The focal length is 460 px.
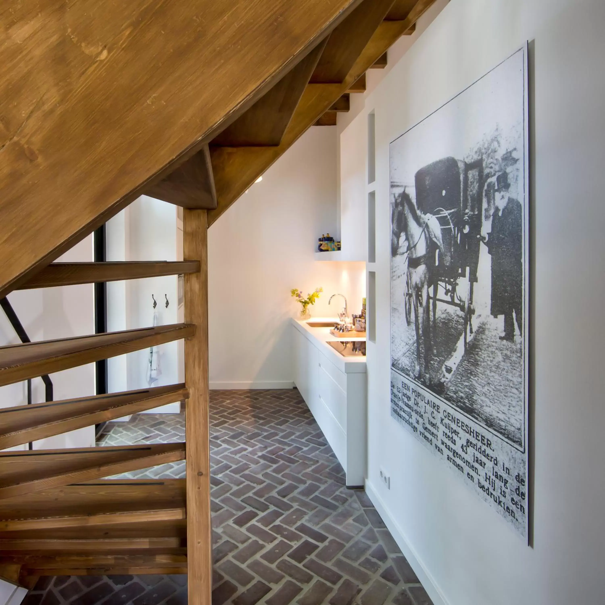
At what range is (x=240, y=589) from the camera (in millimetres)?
2299

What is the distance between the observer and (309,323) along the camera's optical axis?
230 inches

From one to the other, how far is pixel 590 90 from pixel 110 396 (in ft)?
5.72

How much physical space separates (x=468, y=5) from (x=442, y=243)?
0.94m

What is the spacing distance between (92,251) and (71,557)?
2490 millimetres

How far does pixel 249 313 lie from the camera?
6309 millimetres

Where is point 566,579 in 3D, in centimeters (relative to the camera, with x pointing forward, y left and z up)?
(132, -76, -80)

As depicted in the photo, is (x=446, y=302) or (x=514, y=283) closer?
(x=514, y=283)

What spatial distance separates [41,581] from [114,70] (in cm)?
280

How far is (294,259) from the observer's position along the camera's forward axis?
6309 millimetres

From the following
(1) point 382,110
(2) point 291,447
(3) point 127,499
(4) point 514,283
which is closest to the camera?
(4) point 514,283

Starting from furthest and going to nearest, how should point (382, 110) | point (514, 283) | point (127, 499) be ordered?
point (382, 110) → point (127, 499) → point (514, 283)

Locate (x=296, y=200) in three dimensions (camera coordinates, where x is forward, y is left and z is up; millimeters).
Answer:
(6273, 76, 1391)

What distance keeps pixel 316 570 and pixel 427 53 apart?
106 inches

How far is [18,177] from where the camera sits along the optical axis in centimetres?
57

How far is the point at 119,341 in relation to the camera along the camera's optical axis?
1.26 metres

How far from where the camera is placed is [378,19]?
137 cm

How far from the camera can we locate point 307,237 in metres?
6.31

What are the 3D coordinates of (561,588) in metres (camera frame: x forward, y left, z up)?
(1.34, -0.76, -0.83)

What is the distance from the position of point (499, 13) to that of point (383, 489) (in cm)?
260

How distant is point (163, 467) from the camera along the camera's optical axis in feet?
12.2

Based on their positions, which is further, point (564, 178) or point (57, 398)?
point (57, 398)

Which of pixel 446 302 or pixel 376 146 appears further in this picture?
pixel 376 146
